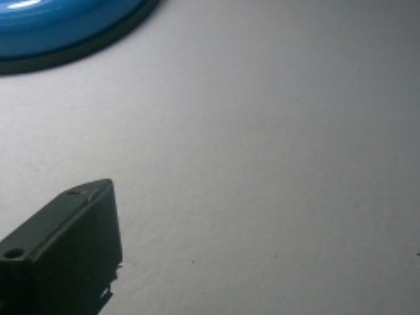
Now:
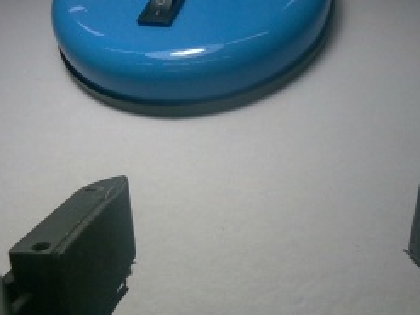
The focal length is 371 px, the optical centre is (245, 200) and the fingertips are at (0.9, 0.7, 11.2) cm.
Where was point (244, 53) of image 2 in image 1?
[77, 4]
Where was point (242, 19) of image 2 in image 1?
out of view
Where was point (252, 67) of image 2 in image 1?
[83, 20]
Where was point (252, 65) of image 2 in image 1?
[82, 19]
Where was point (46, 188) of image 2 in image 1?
out of view
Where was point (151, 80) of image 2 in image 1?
out of view
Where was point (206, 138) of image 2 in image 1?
[37, 96]
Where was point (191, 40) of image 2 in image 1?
out of view
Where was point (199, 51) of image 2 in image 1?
[35, 3]
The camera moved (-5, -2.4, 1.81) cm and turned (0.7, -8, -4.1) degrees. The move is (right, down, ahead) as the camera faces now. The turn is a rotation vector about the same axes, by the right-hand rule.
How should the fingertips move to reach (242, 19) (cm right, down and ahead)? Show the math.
In image 1: out of view, so can't triangulate
Depth by eye: about 15.7 cm
Right of the camera = (x - centre x) * depth / focal length = (242 - 245) * 15.7 / 371 = -0.1 cm
Down from the camera = (y - centre y) * depth / focal length = (19 - 200) * 15.7 / 371 = -7.7 cm
Offset = (right, down, depth) - fingertips = (-0.1, -7.7, 15.7) - (0.9, 0.7, 11.2) = (-1.0, -8.4, 4.5) cm
Would closing now pinch that exact spot? no
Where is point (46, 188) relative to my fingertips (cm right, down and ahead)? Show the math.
In image 1: out of view, so can't triangulate
Depth by eye: about 14.9 cm
Right of the camera = (x - centre x) * depth / focal length = (46 - 245) * 14.9 / 371 = -8.0 cm
Down from the camera = (y - centre y) * depth / focal length = (188 - 200) * 14.9 / 371 = -0.5 cm
Offset = (right, down, depth) - fingertips = (-8.0, -0.5, 14.9) - (0.9, 0.7, 11.2) = (-8.9, -1.2, 3.7) cm
Would closing now pinch that exact spot? no
